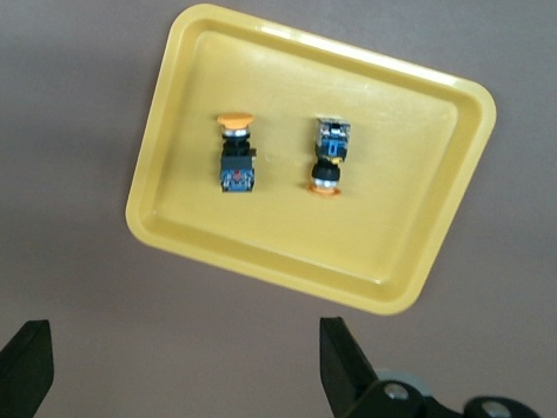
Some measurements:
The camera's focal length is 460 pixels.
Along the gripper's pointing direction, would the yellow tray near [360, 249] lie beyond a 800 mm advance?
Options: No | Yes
No
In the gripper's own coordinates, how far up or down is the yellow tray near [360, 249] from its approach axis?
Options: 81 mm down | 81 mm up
81 mm down
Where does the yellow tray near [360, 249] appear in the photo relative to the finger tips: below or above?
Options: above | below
above
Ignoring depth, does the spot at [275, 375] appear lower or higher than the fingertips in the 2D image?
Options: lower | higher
lower
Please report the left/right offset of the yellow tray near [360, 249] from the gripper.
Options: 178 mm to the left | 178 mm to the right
178 mm to the right
